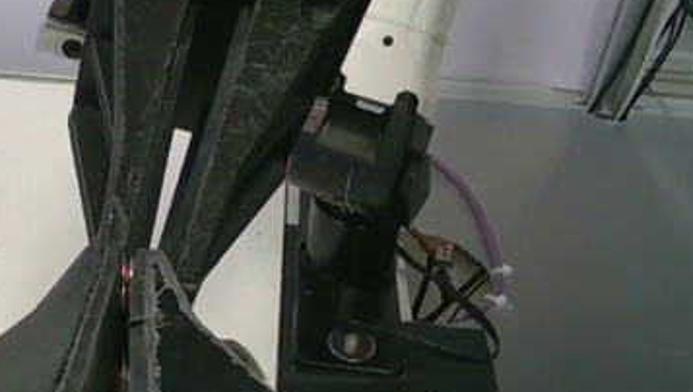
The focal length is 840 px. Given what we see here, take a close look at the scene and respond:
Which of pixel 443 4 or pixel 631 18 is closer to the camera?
pixel 443 4

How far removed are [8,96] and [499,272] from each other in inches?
18.28

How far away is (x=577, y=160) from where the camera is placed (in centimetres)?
79.2

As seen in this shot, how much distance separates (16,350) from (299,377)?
1.516ft

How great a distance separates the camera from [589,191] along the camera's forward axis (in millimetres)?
757

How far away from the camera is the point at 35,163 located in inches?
26.71

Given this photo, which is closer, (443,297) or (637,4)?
(443,297)

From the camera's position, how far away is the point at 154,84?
162mm

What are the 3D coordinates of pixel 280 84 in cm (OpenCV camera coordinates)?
(-1.4, -2.2, 16.9)

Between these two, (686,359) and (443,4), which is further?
(686,359)

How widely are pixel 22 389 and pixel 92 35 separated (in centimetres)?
11.7

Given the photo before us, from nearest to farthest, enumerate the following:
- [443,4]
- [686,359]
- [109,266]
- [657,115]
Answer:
[109,266], [443,4], [686,359], [657,115]

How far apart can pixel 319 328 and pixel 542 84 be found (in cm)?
42.9

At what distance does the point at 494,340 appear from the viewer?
0.592 m

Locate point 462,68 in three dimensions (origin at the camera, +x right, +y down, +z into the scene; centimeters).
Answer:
(10.9, -12.6, 87.2)

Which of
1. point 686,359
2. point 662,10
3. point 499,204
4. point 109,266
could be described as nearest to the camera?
point 109,266

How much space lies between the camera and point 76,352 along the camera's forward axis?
0.092m

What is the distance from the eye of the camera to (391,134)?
0.517m

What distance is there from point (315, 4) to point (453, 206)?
0.550 metres

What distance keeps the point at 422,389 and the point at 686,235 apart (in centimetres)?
29.1

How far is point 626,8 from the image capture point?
80.0cm

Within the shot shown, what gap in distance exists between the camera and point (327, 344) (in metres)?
0.558

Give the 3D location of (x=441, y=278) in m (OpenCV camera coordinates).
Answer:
(0.063, 0.058, 0.630)
